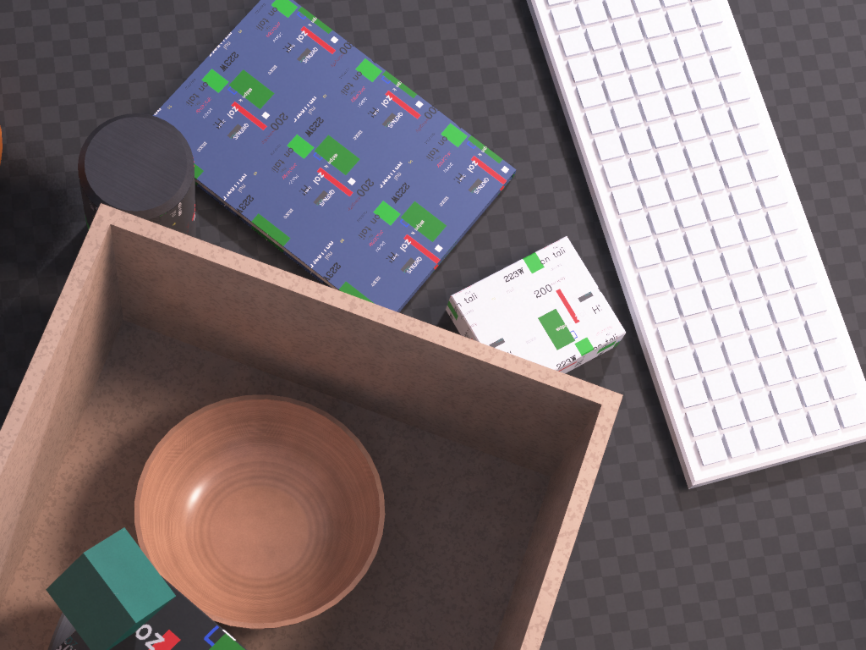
**Question:** Camera-to-box @ (539, 310) range? Use m. Digits only.
**Answer:** 1.22

**Question:** Camera-to-spot at (186, 446) range? Use m. Digits only.
**Answer:** 1.17

**Question:** Camera-to-book @ (331, 155) range? Use m. Digits only.
**Answer:** 1.25

**Question:** Camera-to-bowl @ (260, 510) range? Use m. Digits only.
**Answer:** 1.18

**Question:** Camera-to-can @ (139, 172) range? Use m. Digits only.
**Answer:** 1.12

**Question:** Camera-to-spot at (390, 224) range? Use m. Digits only.
**Answer:** 1.24

